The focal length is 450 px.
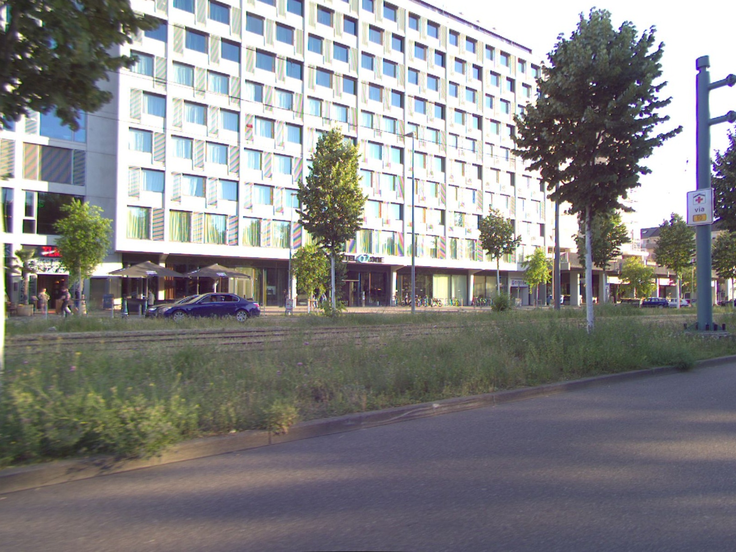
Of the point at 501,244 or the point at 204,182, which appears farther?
the point at 204,182

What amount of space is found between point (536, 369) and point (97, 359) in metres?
6.23

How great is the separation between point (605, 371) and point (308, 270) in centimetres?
2722

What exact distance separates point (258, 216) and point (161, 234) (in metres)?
8.06

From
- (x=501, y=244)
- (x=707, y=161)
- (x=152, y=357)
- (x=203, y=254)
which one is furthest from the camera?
(x=203, y=254)

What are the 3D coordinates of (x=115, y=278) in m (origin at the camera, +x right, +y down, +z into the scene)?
(-19.37, 0.14, 34.24)

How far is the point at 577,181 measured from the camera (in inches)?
374

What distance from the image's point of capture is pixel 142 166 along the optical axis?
112ft

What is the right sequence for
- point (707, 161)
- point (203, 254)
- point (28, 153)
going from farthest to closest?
point (203, 254)
point (28, 153)
point (707, 161)

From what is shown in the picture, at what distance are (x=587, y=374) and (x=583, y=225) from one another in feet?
12.3

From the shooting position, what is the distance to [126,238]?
32.9m

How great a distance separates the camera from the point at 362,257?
44137 mm

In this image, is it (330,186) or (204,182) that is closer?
(330,186)

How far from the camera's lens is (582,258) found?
976 centimetres

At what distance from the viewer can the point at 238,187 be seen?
37.6m

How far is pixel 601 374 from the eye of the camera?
7.26 meters

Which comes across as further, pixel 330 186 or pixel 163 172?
pixel 163 172

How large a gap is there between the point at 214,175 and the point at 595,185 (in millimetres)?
32931

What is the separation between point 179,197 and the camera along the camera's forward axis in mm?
35124

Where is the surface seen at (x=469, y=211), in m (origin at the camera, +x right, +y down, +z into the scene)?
(11.67, -7.10, 52.47)

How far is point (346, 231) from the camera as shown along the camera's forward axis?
18.3 m

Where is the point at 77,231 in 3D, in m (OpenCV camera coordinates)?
(-16.39, -2.41, 25.20)

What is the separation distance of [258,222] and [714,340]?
33.4 metres
